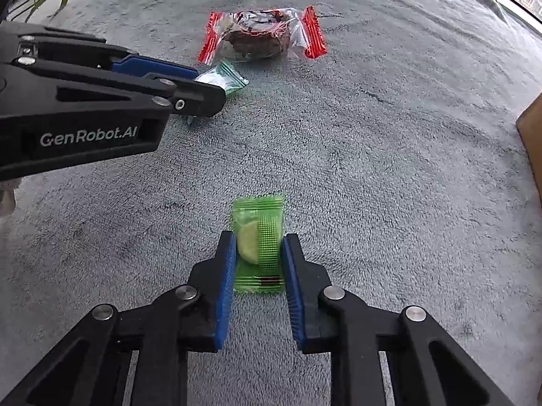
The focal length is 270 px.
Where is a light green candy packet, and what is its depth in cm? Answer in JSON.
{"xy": [260, 241], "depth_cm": 11.8}
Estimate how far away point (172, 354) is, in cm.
5.1
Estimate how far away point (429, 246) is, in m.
0.123
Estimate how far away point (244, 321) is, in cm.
11.3
